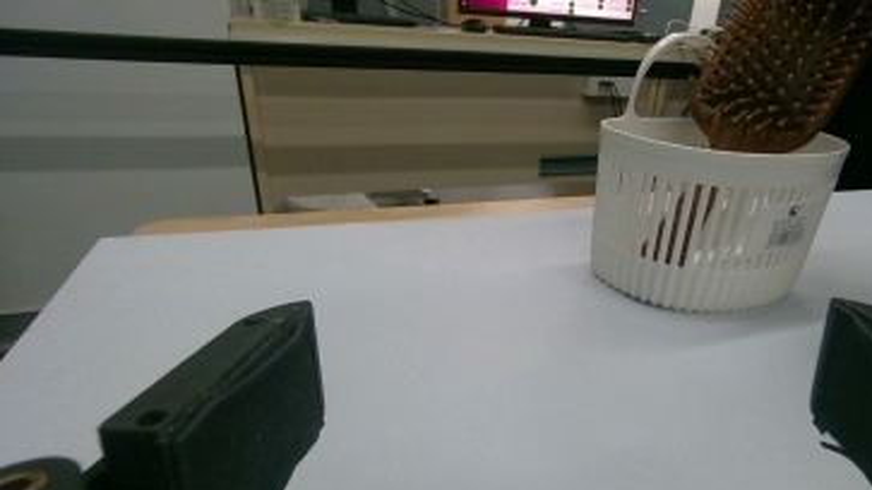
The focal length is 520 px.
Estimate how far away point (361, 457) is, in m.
0.203
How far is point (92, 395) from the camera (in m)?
0.225
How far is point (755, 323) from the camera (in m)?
0.318
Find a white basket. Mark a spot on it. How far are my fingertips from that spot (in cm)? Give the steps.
Where the fingertips would meet: at (554, 322), depth: about 11.4 cm
White basket: at (709, 214), depth: about 29.2 cm
Ahead = object depth - fingertip depth = 29.2 - 11.4 = 17.8 cm
Right of the fingertips: about 10.2 cm
Down from the fingertips: about -4.9 cm
Total distance = sqrt(ahead^2 + right^2 + down^2) = sqrt(17.8^2 + 10.2^2 + (-4.9)^2) = 21.1 cm
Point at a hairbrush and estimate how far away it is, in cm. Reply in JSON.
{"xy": [793, 49], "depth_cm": 29.8}
